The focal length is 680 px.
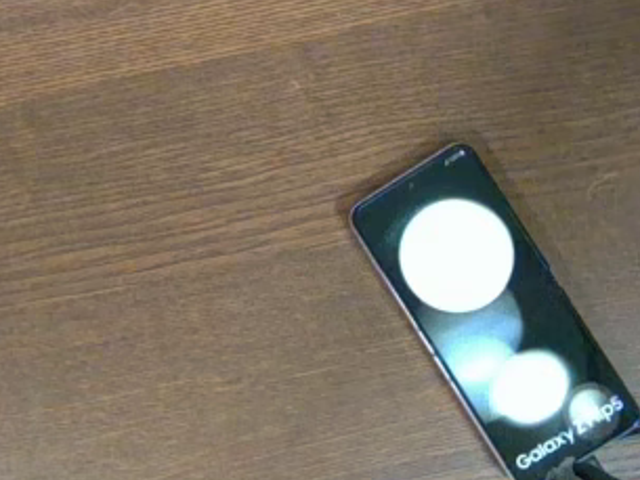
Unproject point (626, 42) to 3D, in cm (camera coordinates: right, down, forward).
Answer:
(15.4, -10.0, 36.7)

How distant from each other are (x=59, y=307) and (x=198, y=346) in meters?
0.074

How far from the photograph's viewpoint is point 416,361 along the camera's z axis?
351 millimetres

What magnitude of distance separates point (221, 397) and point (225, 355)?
2.1cm

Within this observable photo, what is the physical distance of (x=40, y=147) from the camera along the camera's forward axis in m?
0.336

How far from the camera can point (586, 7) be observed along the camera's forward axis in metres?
0.366

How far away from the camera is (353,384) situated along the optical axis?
348mm

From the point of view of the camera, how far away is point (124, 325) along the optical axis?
0.337 meters

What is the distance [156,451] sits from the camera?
0.336 meters

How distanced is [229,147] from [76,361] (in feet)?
0.439

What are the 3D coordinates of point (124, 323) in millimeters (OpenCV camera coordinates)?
(-99, 43, 337)

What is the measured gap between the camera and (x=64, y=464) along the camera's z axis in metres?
0.331

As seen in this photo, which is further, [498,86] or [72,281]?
[498,86]

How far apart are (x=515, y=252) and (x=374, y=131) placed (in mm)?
92

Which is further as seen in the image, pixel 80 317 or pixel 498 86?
pixel 498 86

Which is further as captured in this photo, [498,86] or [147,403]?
[498,86]

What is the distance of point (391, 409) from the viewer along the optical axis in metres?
0.349

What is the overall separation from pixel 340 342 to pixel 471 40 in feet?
0.549

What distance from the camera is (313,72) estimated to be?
13.81 inches

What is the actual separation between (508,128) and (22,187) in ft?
0.820

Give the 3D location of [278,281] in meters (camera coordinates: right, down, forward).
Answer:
(-0.022, 0.021, 0.346)
